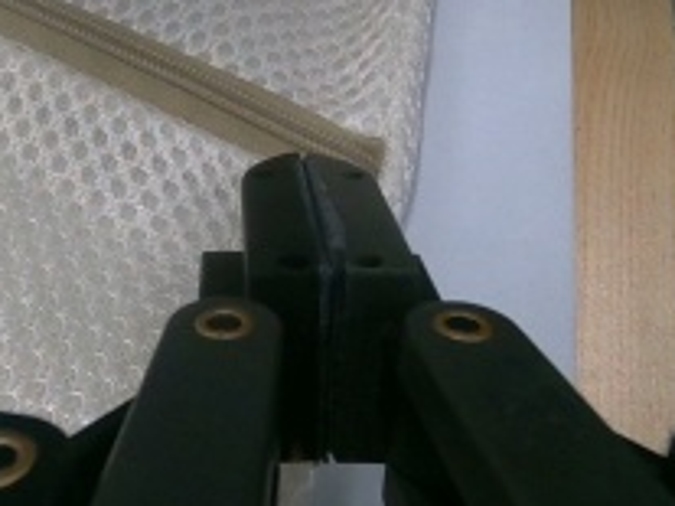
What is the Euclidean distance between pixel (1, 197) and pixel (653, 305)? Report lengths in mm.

~120 mm

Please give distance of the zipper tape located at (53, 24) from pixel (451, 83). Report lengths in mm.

~74 mm

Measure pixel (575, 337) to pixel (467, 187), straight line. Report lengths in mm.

~30 mm

